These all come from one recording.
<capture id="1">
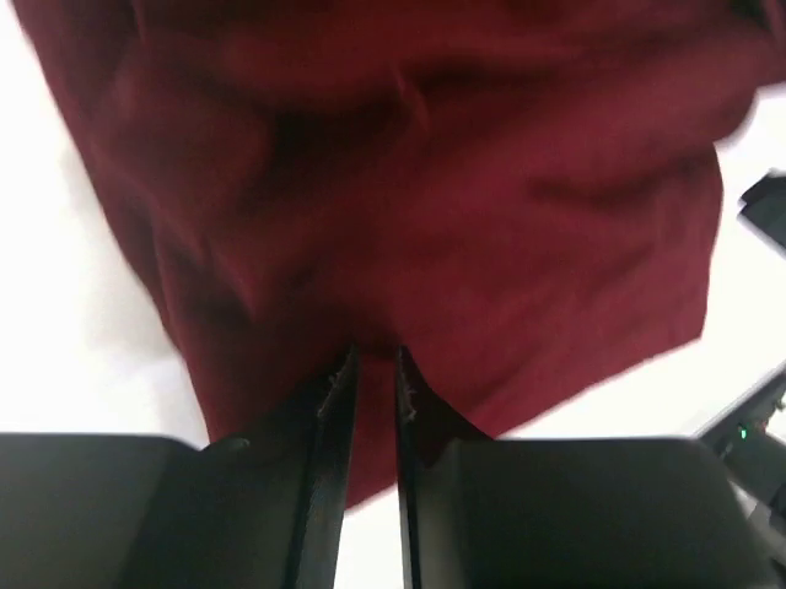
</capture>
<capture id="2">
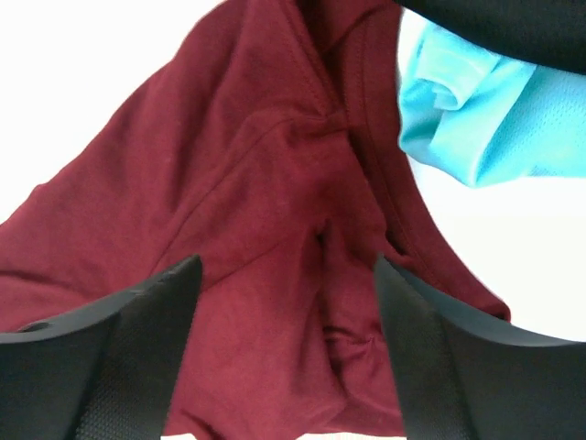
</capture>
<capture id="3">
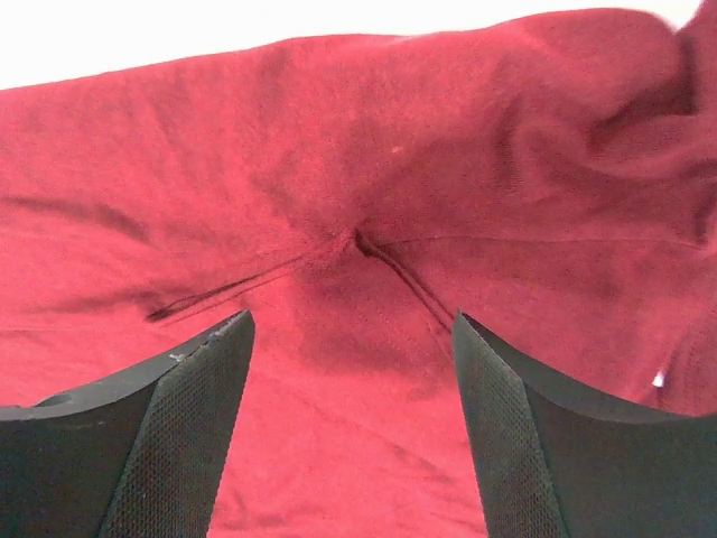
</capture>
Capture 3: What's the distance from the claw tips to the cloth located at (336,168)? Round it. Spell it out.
Six centimetres.
